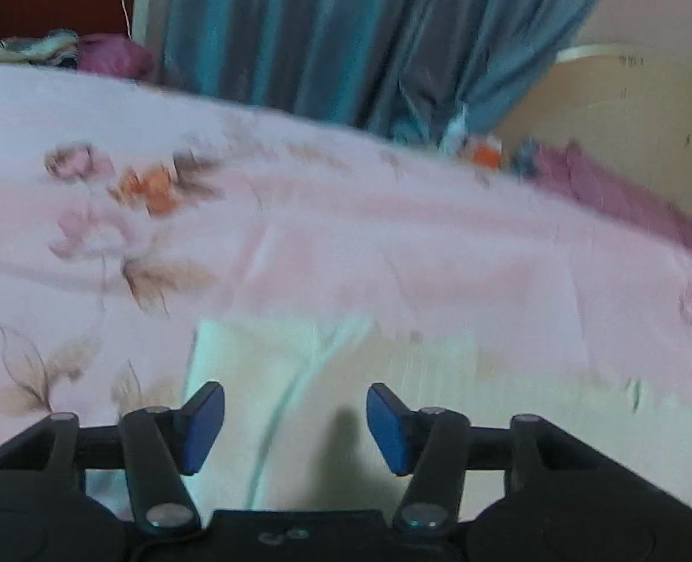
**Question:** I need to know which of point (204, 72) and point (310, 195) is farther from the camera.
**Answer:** point (204, 72)

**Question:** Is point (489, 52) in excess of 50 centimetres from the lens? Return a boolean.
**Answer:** true

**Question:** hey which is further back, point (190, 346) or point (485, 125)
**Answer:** point (485, 125)

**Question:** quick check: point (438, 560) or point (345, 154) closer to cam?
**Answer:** point (438, 560)

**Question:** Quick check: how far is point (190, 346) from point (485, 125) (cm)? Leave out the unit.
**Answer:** 140.5

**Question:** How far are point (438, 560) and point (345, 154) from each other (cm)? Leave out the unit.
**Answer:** 33.3

